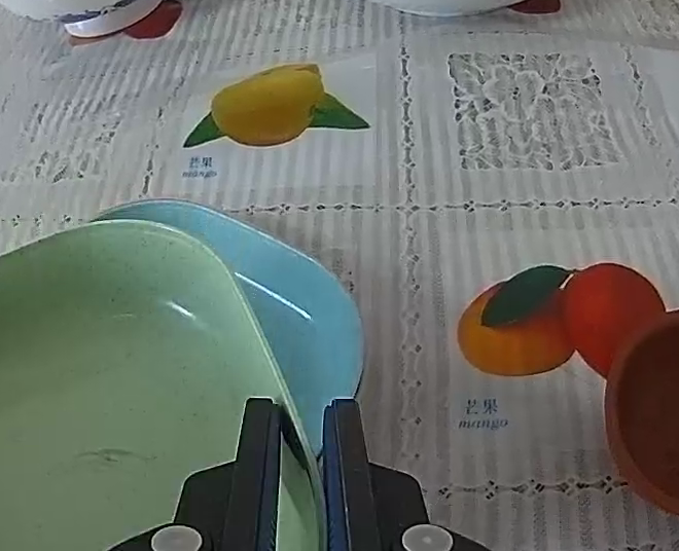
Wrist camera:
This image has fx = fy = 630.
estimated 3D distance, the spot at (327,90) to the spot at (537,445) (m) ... 0.195
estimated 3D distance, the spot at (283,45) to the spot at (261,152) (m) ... 0.088
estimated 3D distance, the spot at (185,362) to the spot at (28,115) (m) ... 0.263
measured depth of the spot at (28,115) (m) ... 0.339
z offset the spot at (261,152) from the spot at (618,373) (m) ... 0.111
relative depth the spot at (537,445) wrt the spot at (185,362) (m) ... 0.048
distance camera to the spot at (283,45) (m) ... 0.343
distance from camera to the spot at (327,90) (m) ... 0.305
